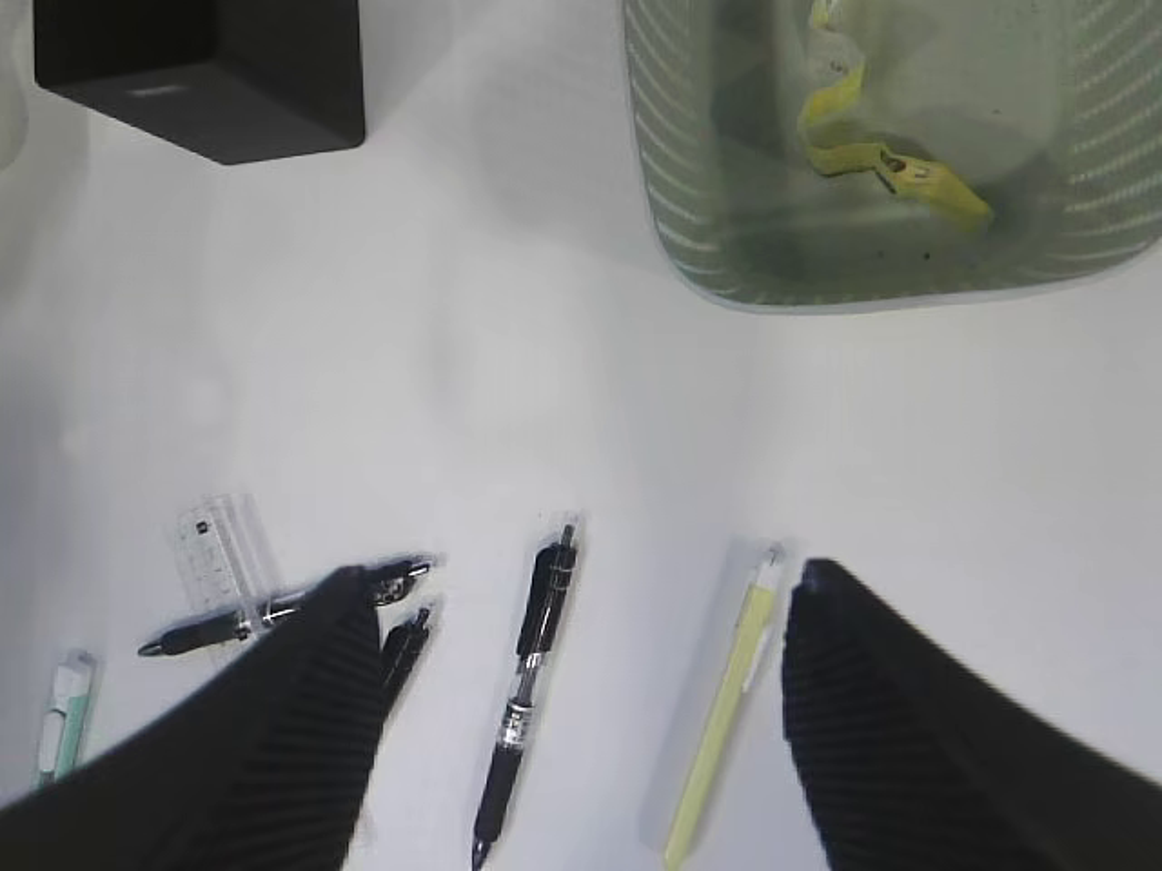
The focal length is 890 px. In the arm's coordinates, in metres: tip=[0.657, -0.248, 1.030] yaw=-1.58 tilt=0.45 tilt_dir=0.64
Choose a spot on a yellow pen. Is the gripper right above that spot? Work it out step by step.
Yellow pen: at (752, 634)
Spot straight below the gripper: (734, 421)
Error right in the image ≈ 0.010 m
Error up in the image ≈ -0.078 m
Image right, in the arm's axes = (cos(yaw), sin(yaw)) = (cos(-1.58), sin(-1.58)) = (-0.009, -1.000)
Image up, in the arm's axes = (-sin(yaw), cos(yaw)) = (1.000, -0.009)
Move = error right · image right + error up · image up = 0.010 · (-0.009, -1.000) + (-0.078) · (1.000, -0.009) = (-0.078, -0.009) m
Goal = tip + move = (0.657, -0.248) + (-0.078, -0.009) = (0.579, -0.257) m
Distance to move = √((-0.078)² + (-0.009)²) = 0.079 m
Lined up (within 0.02 m)? 0.079 ≥ 0.02, so no
